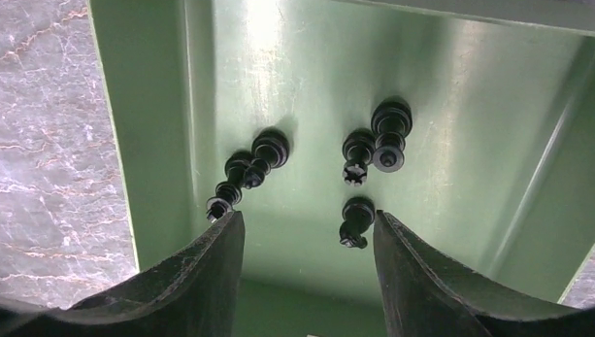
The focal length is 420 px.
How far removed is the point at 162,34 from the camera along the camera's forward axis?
178 millimetres

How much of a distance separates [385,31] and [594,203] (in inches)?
4.07

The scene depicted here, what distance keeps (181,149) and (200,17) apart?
0.067m

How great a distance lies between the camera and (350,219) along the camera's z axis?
21.5 cm

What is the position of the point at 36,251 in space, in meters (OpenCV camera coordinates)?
(-0.195, 0.062, 0.317)

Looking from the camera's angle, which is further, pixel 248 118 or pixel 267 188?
pixel 267 188

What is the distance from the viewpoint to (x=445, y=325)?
0.071 meters

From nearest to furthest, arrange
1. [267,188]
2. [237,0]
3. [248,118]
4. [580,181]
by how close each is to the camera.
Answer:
[580,181] → [237,0] → [248,118] → [267,188]

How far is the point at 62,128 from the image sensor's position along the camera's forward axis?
24.7 cm

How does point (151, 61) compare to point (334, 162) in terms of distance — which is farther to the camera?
point (334, 162)

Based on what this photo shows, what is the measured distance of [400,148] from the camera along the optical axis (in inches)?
6.80

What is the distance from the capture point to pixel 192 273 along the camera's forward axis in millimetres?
92

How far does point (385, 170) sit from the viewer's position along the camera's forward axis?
16.7 centimetres

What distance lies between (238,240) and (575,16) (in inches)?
4.98

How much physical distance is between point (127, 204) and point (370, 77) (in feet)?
0.392

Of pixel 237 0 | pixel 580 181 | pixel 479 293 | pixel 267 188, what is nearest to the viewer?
pixel 479 293

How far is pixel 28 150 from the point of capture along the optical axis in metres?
0.262

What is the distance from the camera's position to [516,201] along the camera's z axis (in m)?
0.201

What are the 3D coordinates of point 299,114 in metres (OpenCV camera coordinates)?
(0.001, -0.026, 0.205)

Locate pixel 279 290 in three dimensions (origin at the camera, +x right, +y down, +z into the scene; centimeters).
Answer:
(-1.2, 8.0, 27.3)

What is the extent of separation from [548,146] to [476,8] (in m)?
0.094

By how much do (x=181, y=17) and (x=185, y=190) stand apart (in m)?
0.094

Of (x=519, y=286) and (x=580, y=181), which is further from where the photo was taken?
(x=519, y=286)
